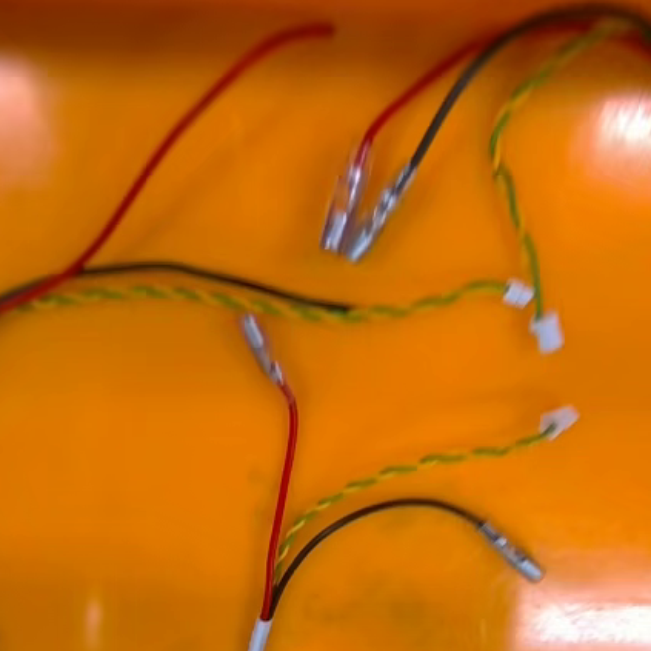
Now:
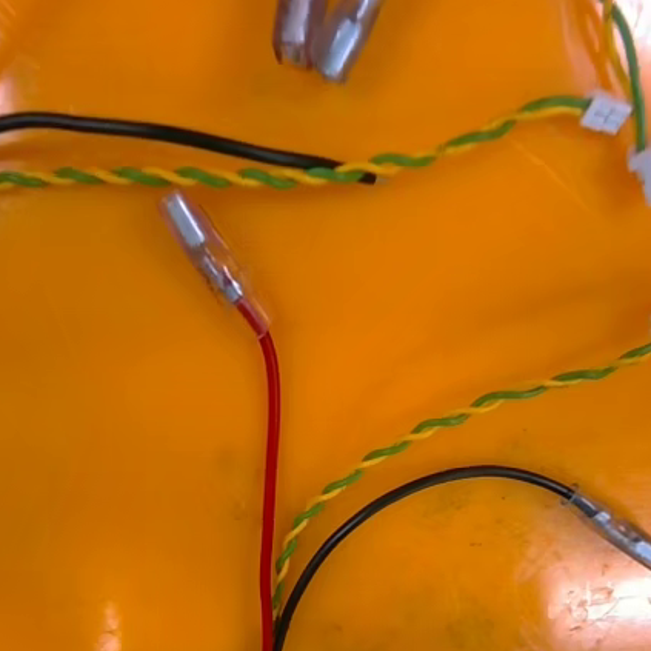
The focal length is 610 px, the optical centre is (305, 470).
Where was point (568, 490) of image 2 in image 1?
[481, 521]
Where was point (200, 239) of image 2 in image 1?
[260, 343]
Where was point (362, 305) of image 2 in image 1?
[356, 390]
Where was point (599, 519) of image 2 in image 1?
[499, 543]
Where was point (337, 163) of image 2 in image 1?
[349, 308]
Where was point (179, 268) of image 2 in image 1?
[242, 355]
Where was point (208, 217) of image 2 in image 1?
[266, 331]
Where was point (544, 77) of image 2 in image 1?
[482, 269]
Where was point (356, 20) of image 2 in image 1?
[369, 232]
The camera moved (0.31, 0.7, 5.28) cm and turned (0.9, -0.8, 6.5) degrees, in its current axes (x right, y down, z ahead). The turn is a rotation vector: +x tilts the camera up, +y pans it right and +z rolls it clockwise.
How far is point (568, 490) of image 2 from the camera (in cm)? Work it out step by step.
Same point in image 1: (481, 521)
Lens distortion: small
Corrected for the turn = (481, 521) rotated by (-0.9, 0.8, -6.5) degrees = (496, 510)
Parallax in x = 496 - 568 = -72 px
Pixels from centre = 496 - 305 = 191 px
Depth = (focal length * move right - pixels from centre * move ahead) / parallax = (610 * 0.31 - 191 * 5.28) / (-72) = (189.1 - 1008.48) / (-72) = -819.38 / (-72) = 11.4 cm
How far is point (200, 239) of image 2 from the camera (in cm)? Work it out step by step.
Same point in image 1: (260, 343)
Lens distortion: small
Corrected for the turn = (260, 343) rotated by (-0.9, 0.8, -6.5) degrees = (255, 358)
Parallax in y = 358 - 239 = 119 px
Pixels from centre = 358 - 470 = -112 px
Depth = (focal length * move down - pixels from centre * move ahead) / parallax = (610 * 0.7 - (-112) * 5.28) / 119 = (427 - (-591.36)) / 119 = 1018.36 / 119 = 8.6 cm
